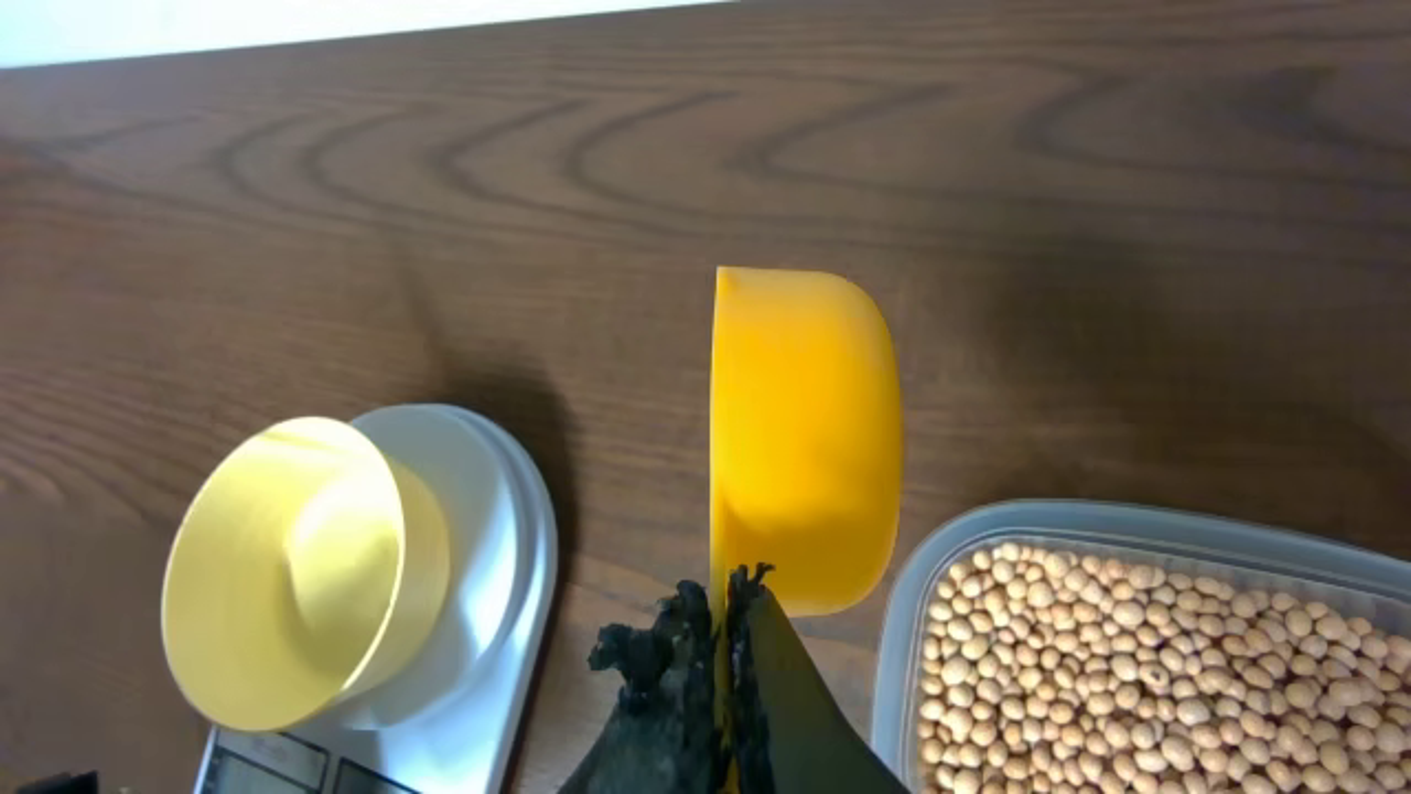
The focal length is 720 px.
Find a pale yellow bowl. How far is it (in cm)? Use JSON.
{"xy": [305, 565], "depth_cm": 32.1}
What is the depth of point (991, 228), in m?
0.32
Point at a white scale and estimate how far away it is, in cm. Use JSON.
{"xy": [419, 737], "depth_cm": 30.0}
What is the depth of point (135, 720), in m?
0.38
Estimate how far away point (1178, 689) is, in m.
0.20
